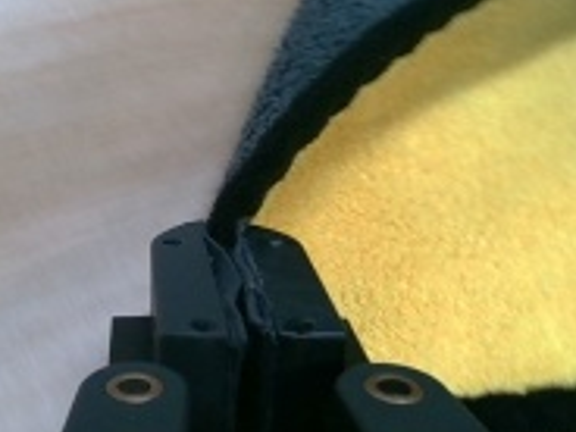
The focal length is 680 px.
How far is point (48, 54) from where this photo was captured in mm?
134

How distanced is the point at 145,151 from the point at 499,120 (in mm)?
73

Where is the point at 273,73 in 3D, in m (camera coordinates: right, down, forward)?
(-0.003, -0.027, 0.136)

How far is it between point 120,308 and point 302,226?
1.34 inches

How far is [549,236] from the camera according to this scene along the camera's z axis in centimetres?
13.4

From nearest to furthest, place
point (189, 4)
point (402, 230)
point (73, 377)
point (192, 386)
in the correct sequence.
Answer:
point (192, 386), point (73, 377), point (402, 230), point (189, 4)

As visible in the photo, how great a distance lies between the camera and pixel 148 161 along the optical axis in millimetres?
129

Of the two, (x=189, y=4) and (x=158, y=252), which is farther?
(x=189, y=4)

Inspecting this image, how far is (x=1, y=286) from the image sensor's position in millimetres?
108

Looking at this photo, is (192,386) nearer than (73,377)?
Yes

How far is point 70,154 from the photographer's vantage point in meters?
0.124

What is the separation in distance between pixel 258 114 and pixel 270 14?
4.2 cm

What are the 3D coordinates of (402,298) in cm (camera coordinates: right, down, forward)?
(1.8, 1.4, 11.5)

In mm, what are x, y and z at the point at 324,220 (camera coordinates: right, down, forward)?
(6, 1, 121)

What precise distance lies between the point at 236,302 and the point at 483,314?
49 mm

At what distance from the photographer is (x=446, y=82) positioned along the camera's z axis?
15.4 cm

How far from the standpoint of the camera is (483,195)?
0.136 m

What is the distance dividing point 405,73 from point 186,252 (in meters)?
0.077

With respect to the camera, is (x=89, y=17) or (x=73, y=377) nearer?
(x=73, y=377)

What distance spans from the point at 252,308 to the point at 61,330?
41mm

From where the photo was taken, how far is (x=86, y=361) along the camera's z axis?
4.18 inches

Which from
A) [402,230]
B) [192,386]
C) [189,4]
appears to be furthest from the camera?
[189,4]

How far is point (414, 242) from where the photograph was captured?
0.124 m
